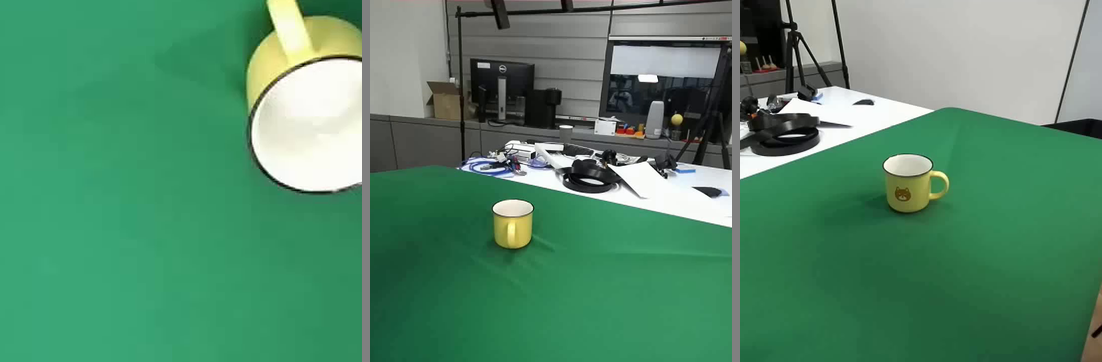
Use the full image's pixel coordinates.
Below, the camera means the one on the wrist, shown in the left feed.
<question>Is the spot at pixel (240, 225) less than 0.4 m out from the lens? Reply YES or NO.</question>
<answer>NO.</answer>
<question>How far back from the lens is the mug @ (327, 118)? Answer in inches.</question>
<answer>Approx. 23.2 in.</answer>
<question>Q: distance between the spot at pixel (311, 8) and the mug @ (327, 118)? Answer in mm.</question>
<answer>Approx. 76 mm.</answer>
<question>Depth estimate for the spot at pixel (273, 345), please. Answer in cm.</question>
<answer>Approx. 74.2 cm.</answer>
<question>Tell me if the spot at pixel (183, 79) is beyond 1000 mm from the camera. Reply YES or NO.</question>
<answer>NO.</answer>
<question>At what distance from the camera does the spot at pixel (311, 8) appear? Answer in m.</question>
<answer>Approx. 0.576 m.</answer>
